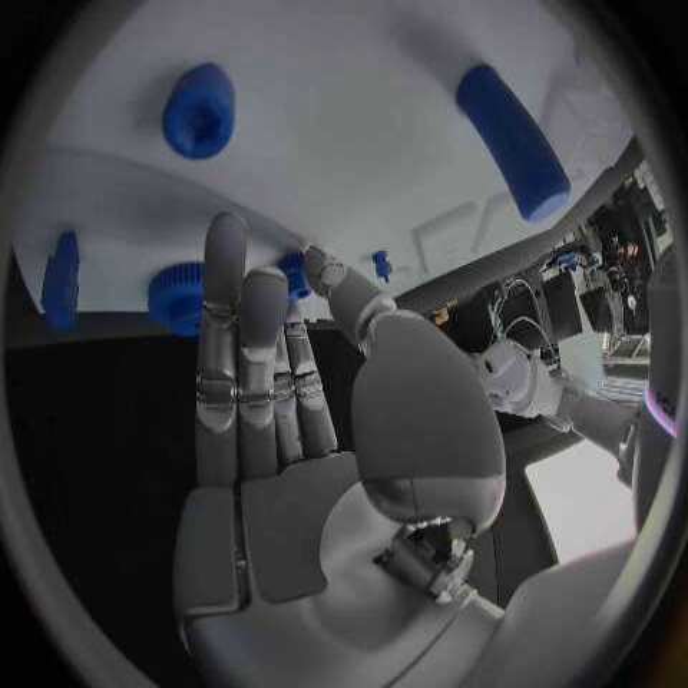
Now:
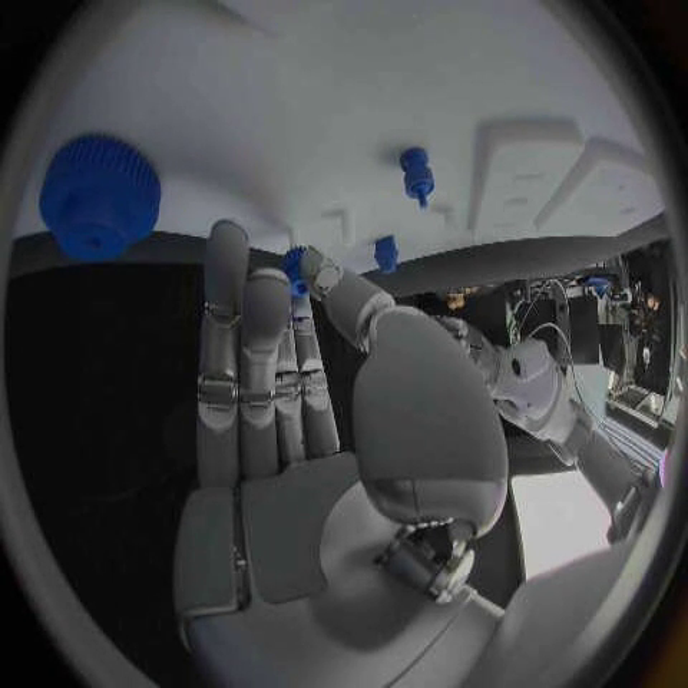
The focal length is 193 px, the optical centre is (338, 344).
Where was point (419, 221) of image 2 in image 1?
[389, 278]
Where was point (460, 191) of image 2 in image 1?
[411, 257]
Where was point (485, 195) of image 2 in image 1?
[426, 257]
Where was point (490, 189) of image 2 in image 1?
[429, 253]
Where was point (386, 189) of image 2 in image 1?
[365, 270]
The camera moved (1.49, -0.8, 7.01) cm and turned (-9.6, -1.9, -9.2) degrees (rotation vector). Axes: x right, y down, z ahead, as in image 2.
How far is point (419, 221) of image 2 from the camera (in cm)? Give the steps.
Same point in image 1: (389, 278)
Lens distortion: too large to triangulate
Estimated depth ≈ 13.4 cm
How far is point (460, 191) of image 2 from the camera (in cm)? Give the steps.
Same point in image 1: (411, 257)
Lens distortion: too large to triangulate
Estimated depth ≈ 9.2 cm
